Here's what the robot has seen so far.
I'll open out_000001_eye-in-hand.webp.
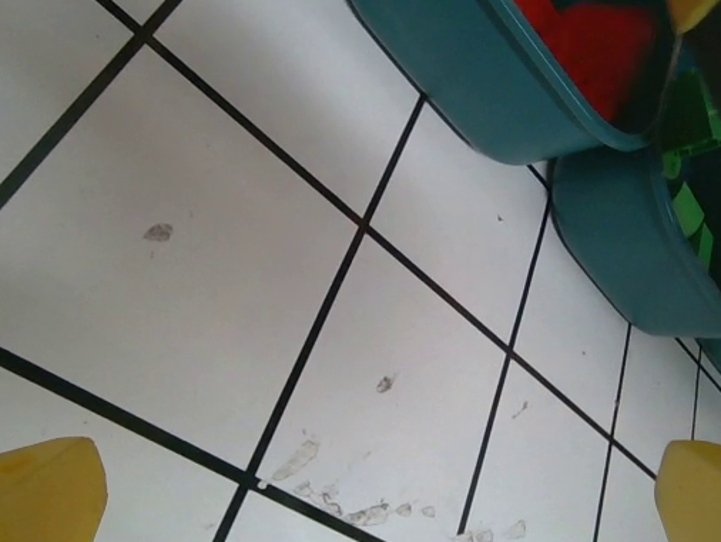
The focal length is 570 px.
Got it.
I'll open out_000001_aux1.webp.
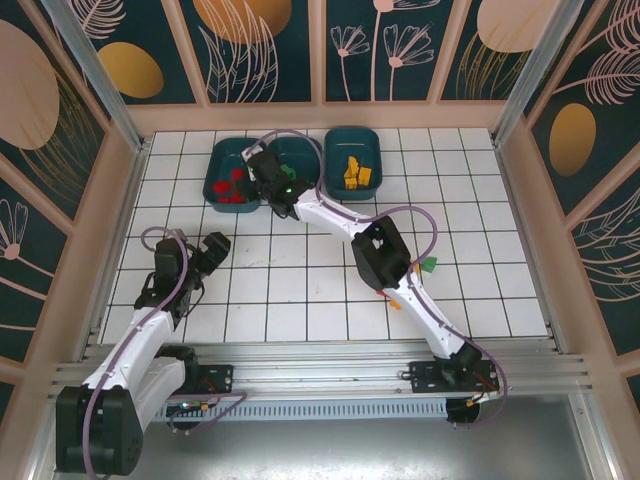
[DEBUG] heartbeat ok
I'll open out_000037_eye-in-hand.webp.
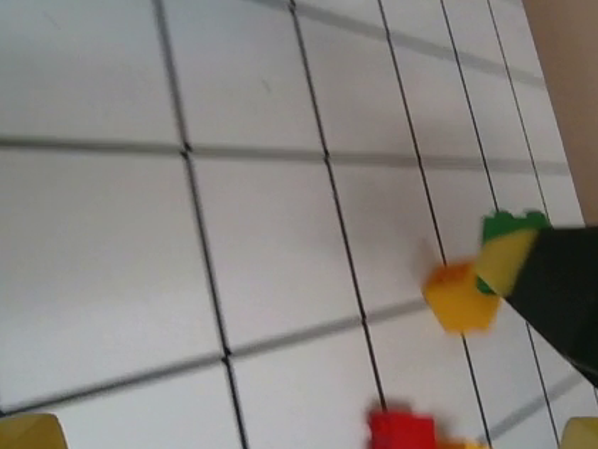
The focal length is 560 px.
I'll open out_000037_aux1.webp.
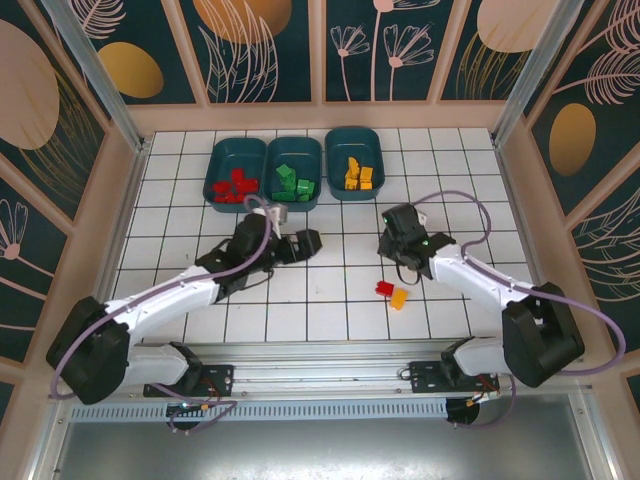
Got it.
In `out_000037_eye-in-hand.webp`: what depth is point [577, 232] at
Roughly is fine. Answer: approx. 0.24 metres
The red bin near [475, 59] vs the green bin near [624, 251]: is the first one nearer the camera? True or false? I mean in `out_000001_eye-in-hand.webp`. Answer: true
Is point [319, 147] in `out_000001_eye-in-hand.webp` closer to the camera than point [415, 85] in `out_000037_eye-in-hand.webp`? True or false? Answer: true
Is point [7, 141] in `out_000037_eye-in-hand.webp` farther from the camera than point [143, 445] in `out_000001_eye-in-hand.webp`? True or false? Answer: true
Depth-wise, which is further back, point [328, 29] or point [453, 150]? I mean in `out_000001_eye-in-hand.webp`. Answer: point [453, 150]
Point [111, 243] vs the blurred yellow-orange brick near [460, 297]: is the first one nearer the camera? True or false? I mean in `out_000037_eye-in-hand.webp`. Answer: true
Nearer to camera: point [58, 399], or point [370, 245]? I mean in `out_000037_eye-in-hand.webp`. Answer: point [58, 399]
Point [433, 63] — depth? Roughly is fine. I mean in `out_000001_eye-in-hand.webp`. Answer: approx. 0.23 metres
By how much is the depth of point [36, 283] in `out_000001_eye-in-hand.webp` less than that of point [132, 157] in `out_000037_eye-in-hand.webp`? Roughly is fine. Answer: 0.11 metres
